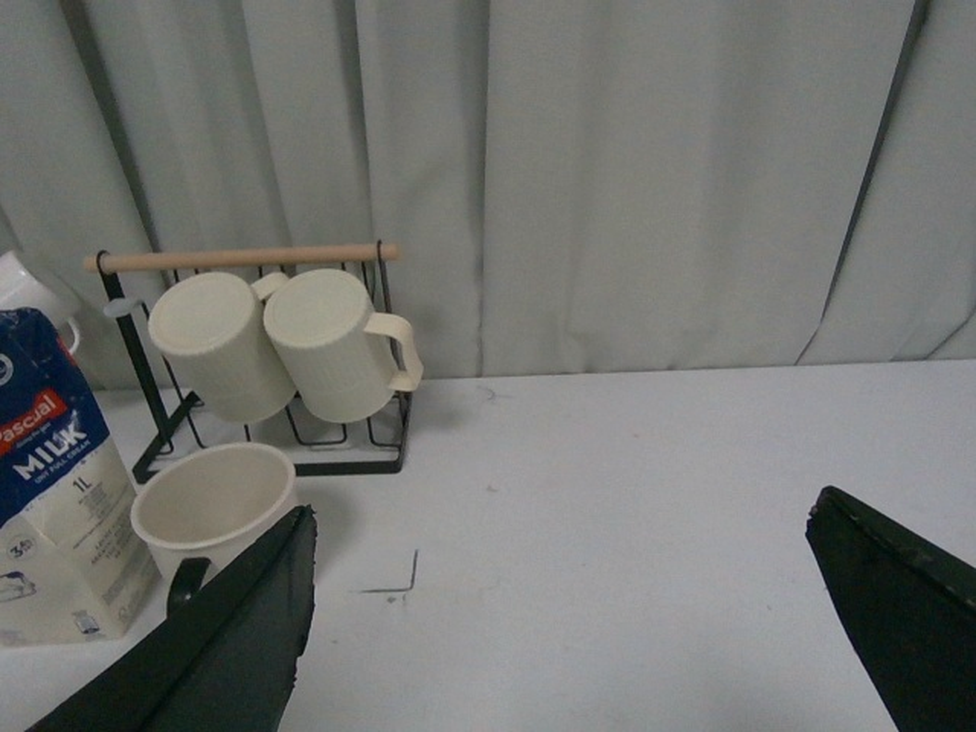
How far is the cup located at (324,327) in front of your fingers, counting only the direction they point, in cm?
Looks like 29.6 cm.
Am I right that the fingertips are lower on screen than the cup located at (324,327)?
Yes.
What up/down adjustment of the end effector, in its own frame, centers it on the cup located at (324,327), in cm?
It's 10.9 cm down.
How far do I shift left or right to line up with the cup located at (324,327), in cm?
12.1 cm to the left, approximately.
